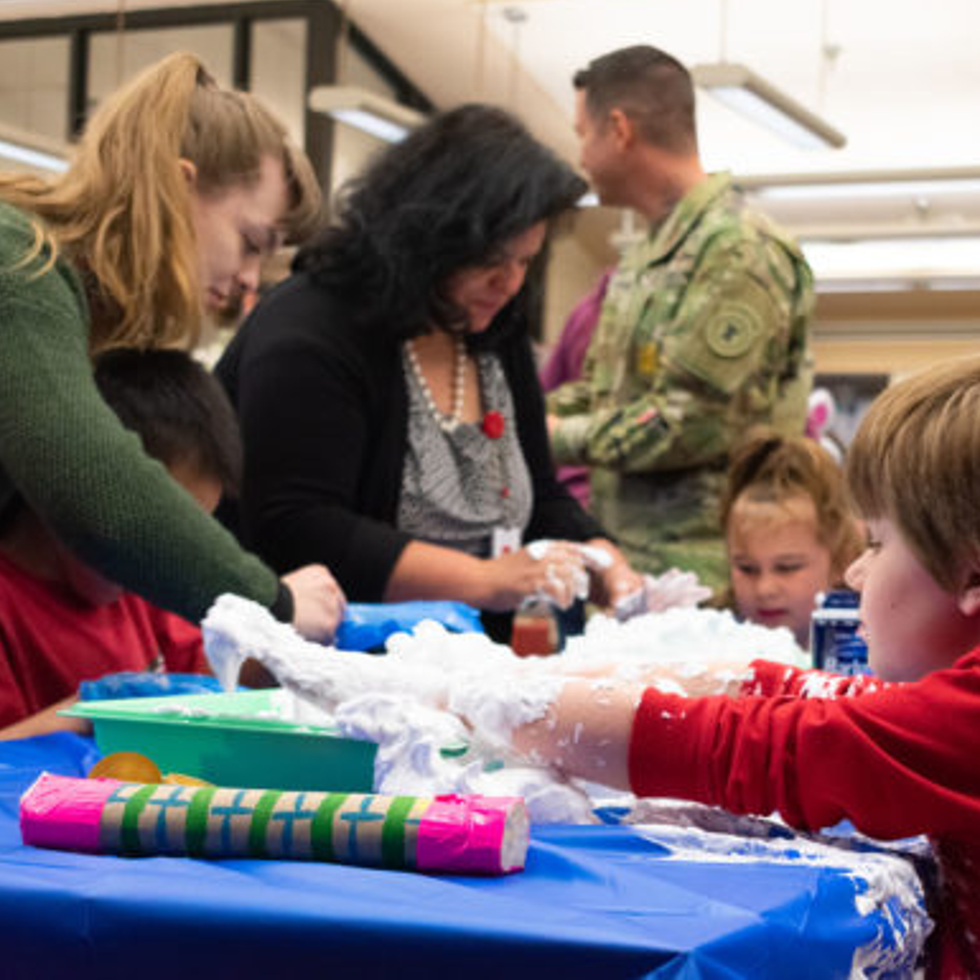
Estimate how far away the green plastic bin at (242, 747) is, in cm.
107.8
